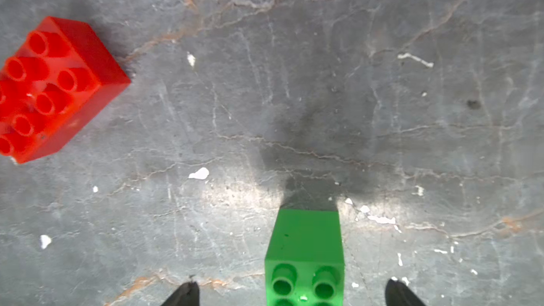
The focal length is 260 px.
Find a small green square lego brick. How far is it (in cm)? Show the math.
Pixel: (304, 277)
Edges: (265, 270), (344, 273)
Apparent size = √((344 - 265)² + (273 - 270)²) = 79 px
Physical size ≈ 3.1 cm
Distance = focal length · physical size / apparent size = 260 · 3.1 / 79 = 10.2 cm
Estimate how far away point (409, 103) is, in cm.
11.6
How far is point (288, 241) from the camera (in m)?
0.112
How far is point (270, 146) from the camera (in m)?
0.129
